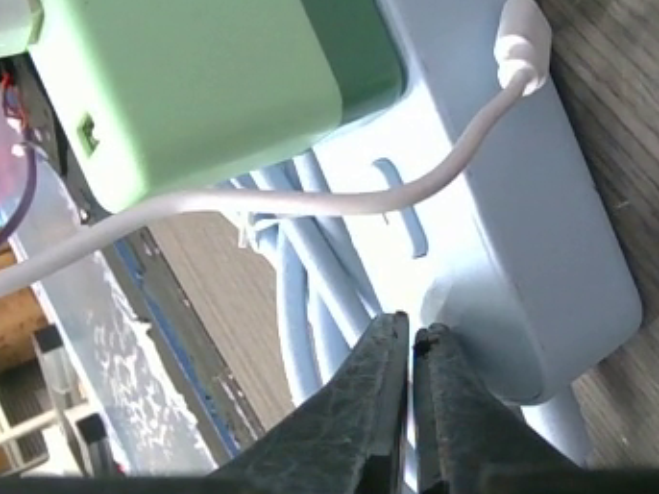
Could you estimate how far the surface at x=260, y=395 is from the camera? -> That's 14.6 inches.
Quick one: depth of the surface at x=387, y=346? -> 5.0 inches, roughly.
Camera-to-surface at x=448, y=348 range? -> Somewhere near 4.9 inches.
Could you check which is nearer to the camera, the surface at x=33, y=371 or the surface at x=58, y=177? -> The surface at x=58, y=177 is nearer.
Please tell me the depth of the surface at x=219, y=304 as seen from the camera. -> 14.7 inches from the camera.
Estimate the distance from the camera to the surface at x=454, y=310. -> Estimated at 5.5 inches.
